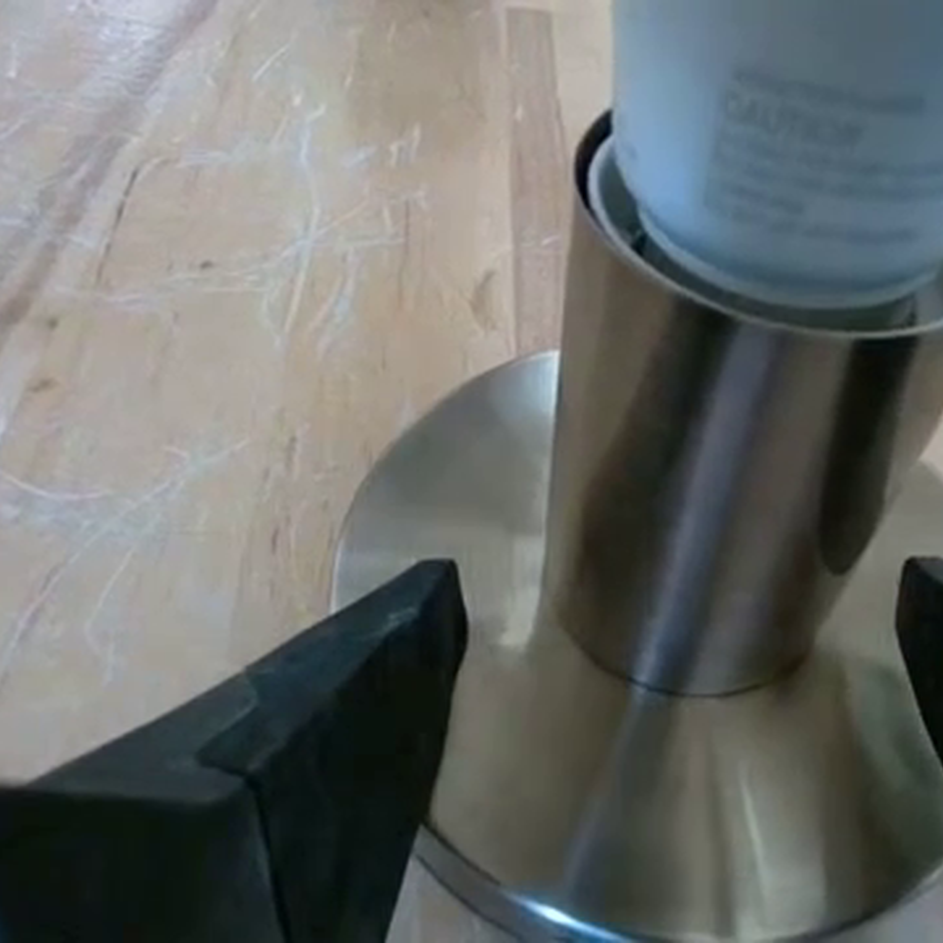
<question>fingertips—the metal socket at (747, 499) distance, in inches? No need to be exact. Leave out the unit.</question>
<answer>1</answer>
